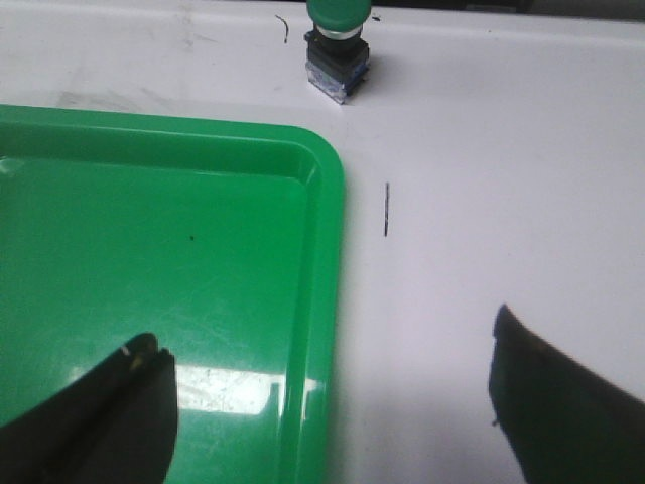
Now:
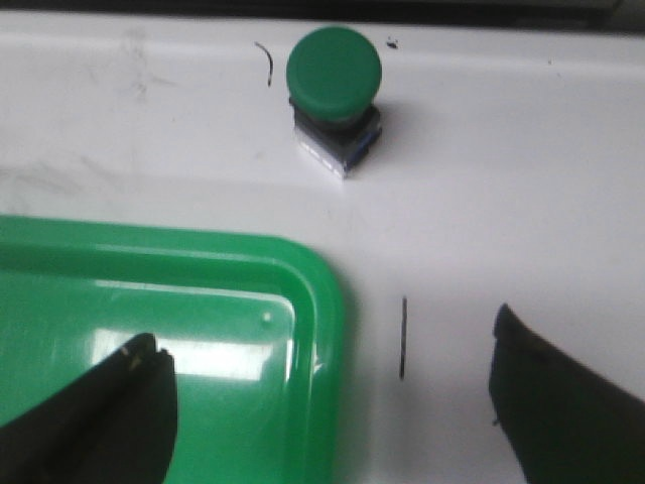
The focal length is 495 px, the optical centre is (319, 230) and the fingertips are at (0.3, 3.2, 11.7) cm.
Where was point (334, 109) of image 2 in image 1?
[339, 24]
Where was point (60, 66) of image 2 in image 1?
[127, 27]
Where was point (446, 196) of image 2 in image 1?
[419, 117]
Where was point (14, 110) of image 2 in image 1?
[89, 56]
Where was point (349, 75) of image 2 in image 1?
[349, 5]
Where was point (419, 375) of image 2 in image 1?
[399, 235]
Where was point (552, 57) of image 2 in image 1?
[492, 29]
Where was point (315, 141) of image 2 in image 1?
[322, 68]
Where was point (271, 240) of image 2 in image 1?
[289, 128]
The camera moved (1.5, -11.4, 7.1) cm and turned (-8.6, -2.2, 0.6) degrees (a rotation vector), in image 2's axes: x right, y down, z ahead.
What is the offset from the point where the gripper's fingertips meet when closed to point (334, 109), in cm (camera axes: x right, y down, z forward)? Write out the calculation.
Match in image 1: (339, 24)
Lens distortion: small
Without the rotation = (339, 24) rotated by (8.6, 2.2, -0.6) degrees = (358, -71)
Disparity in y = -71 - 109 = -180 px
Pixels from centre = -71 - 230 = -301 px
Depth = (focal length · move down - pixels from centre · move ahead) / disparity = (495 · (-11.4) - (-301) · 7.1) / (-180) = (-5643 - (-2137.1)) / (-180) = -3505.9 / (-180) = 19.5 cm
Right of the camera = (x - centre x) · depth / focal length = (334 - 319) · 19.5 / 495 = 0.6 cm
Down from the camera = (y - centre y) · depth / focal length = (109 - 230) · 19.5 / 495 = -4.8 cm
From the fingertips = (right, down, depth) - fingertips = (0.6, -4.8, 19.5) - (0.3, 3.2, 11.7) = (0.3, -8.0, 7.8) cm
If I closed now, would that point be between the fingertips? no
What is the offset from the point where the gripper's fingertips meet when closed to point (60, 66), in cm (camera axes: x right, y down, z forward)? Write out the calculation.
Match in image 1: (127, 27)
Lens distortion: small
Without the rotation = (127, 27) rotated by (8.6, 2.2, -0.6) degrees = (132, -60)
Disparity in y = -60 - 66 = -126 px
Pixels from centre = -60 - 230 = -290 px
Depth = (focal length · move down - pixels from centre · move ahead) / disparity = (495 · (-11.4) - (-290) · 7.1) / (-126) = (-5643 - (-2059)) / (-126) = -3584 / (-126) = 28.4 cm
Right of the camera ≈ -14.7 cm
Down from the camera ≈ -9.3 cm
From the fingertips = (right, down, depth) - fingertips = (-14.7, -9.3, 28.4) - (0.3, 3.2, 11.7) = (-15.0, -12.5, 16.7) cm
If I closed now, would that point be between the fingertips? no
